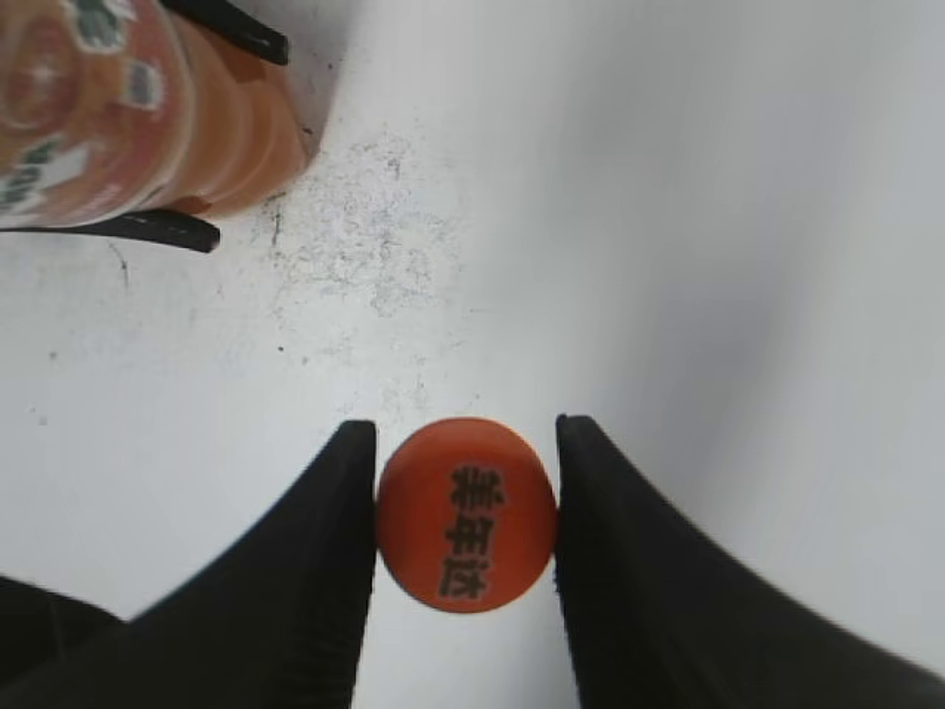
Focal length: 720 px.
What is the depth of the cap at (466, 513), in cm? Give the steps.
Physical span ≈ 3.0 cm
Edges: (466, 418), (466, 613)
Apparent span = 613 − 418 = 195 px
Depth = focal length × physical span ÷ apparent span = 720 × 3.0 ÷ 195 = 11.1 cm
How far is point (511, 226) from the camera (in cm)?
26.3
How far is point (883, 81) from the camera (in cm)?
24.6
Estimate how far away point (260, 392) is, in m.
0.277
